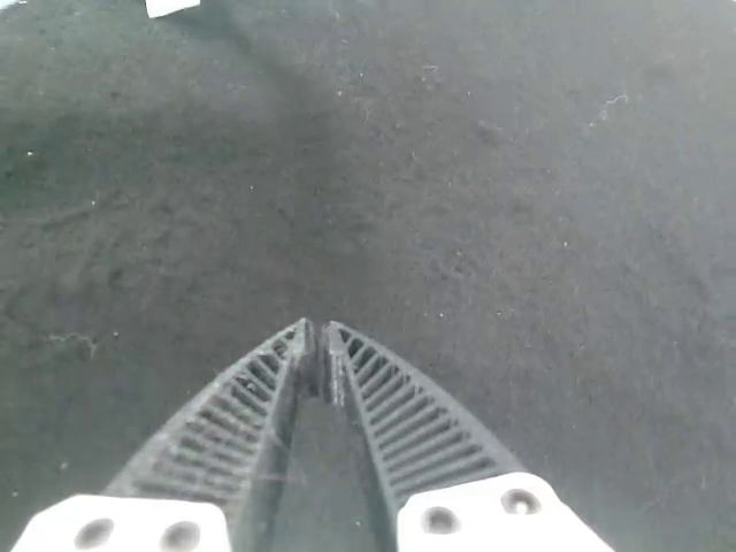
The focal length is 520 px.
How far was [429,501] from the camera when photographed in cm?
7.7

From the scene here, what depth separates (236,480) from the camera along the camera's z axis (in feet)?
0.28

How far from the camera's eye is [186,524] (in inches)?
2.84

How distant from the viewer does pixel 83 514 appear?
0.07m

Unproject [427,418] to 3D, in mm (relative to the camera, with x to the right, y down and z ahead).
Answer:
(8, 26, 96)

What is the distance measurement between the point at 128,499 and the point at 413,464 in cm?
4.4

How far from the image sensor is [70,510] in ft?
0.24

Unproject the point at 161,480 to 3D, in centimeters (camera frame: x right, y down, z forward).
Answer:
(-3.5, 3.2, 8.2)

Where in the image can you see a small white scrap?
(174, 8)

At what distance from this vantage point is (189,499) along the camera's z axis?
0.08 meters

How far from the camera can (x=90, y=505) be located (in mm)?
74

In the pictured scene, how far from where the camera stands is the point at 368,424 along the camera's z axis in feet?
0.31
